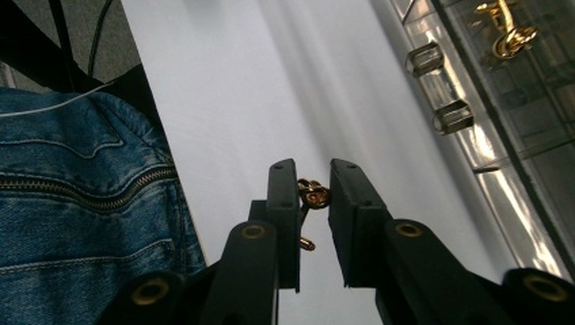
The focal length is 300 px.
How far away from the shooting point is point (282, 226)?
7.5 centimetres

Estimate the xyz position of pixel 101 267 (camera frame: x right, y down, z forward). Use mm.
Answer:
(-119, 68, 188)

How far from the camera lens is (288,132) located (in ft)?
0.651

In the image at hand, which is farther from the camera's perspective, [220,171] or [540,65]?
[220,171]

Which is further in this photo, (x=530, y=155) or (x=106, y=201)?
(x=106, y=201)

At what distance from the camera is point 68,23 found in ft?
3.159

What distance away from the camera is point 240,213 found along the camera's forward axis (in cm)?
19.5

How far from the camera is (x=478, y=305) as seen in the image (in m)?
0.047

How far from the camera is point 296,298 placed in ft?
0.614

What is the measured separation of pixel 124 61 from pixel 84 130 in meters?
0.813

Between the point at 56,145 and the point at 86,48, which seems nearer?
the point at 56,145

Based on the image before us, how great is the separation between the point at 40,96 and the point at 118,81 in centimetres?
8.5

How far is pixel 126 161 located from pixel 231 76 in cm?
11.5

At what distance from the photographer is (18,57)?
0.372m

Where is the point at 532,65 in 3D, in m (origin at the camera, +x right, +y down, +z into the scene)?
(0.127, -0.050, 0.152)

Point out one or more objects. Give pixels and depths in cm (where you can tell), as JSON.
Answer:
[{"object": "denim sleeve", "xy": [75, 203], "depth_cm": 19.8}, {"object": "clear box wall", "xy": [516, 136]}]

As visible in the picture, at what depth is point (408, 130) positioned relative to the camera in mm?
194

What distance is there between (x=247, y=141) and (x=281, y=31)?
0.081 m
